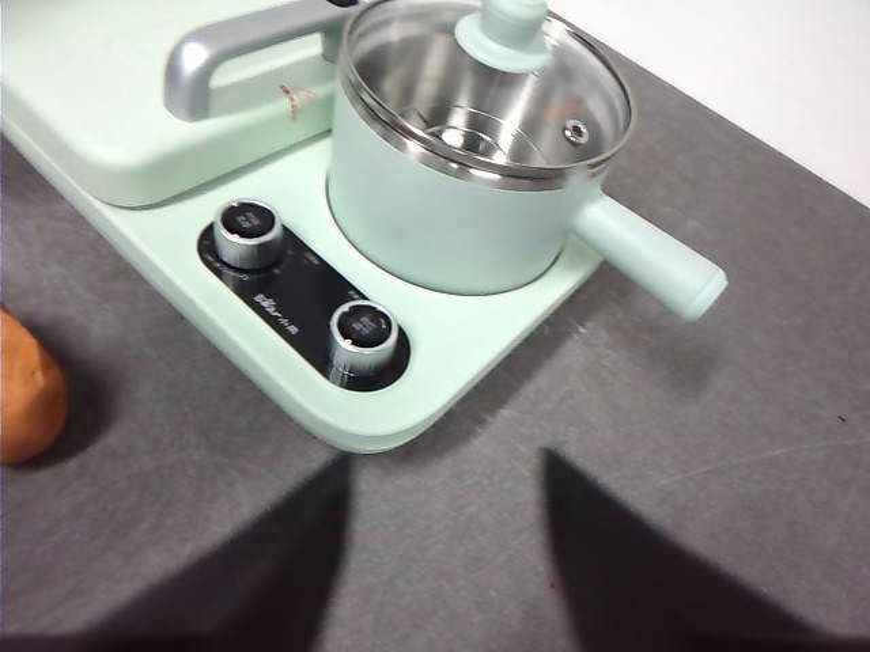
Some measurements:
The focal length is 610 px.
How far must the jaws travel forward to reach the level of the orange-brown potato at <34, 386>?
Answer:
The forward distance from the fingertips along the gripper's pointing direction to the orange-brown potato at <34, 386> is 14.2 cm.
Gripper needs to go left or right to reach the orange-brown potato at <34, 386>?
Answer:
With the gripper as reference, the orange-brown potato at <34, 386> sits to the left.
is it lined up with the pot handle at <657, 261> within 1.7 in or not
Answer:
No.
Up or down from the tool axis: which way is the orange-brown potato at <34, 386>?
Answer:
For pointing at the orange-brown potato at <34, 386>, the required vertical shift in gripper coordinates is down.
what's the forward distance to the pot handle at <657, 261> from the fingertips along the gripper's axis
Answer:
The approach depth from the fingertips to the pot handle at <657, 261> is about 19.5 cm.
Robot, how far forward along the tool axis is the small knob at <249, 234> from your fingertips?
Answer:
Moving straight along its axis, the tool tip reaches the level of the small knob at <249, 234> after 20.0 cm.
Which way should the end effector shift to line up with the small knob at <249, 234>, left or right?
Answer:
With the gripper as reference, the small knob at <249, 234> sits to the left.
